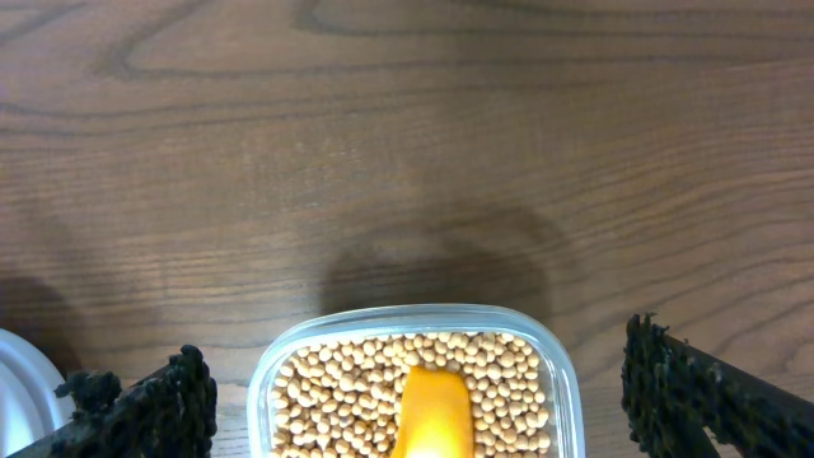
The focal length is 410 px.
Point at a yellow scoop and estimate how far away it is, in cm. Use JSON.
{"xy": [436, 417], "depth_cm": 19.0}
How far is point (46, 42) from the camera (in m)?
0.277
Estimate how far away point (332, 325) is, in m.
0.202
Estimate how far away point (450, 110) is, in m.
0.263
